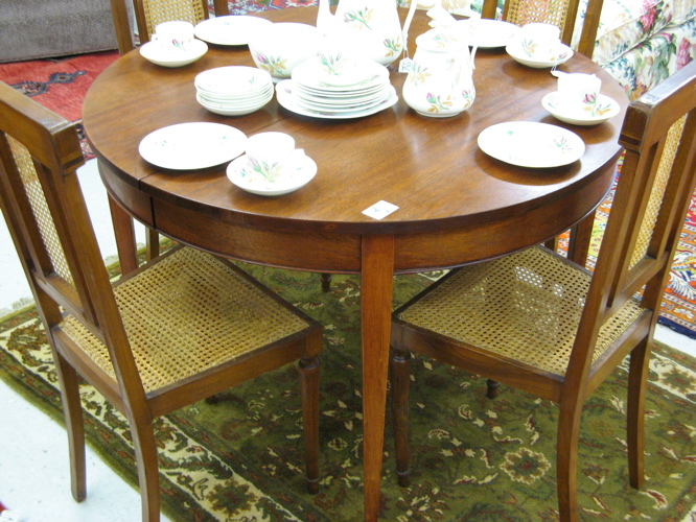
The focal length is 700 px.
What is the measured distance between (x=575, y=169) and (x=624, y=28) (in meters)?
1.90

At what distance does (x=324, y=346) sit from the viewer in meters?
2.00

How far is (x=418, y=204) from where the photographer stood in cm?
115

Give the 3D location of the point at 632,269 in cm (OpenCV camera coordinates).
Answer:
(52, 2, 128)

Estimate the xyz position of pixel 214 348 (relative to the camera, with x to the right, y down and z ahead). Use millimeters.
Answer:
(-253, 166, 1333)

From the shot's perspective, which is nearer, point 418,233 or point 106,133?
point 418,233

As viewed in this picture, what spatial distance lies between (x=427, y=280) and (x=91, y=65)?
243cm

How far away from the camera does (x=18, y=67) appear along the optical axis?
366 centimetres

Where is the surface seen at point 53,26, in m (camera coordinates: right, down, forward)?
(-1.55, -1.23, 3.70)

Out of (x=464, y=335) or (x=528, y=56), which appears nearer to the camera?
(x=464, y=335)

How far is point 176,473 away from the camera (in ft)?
5.37

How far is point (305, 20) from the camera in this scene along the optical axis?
76.0 inches

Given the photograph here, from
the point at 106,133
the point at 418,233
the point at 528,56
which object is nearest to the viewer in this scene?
the point at 418,233

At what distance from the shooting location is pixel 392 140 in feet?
4.42

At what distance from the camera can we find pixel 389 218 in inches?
43.8

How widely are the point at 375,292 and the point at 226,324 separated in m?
0.35

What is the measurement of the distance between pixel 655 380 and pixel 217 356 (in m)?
1.22

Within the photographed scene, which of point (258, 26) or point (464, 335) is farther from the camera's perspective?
point (258, 26)

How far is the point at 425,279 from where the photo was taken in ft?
7.52

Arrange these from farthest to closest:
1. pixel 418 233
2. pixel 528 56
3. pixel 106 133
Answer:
pixel 528 56 > pixel 106 133 > pixel 418 233

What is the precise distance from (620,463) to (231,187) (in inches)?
44.6

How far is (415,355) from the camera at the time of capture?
1.99m

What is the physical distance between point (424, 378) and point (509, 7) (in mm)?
1104
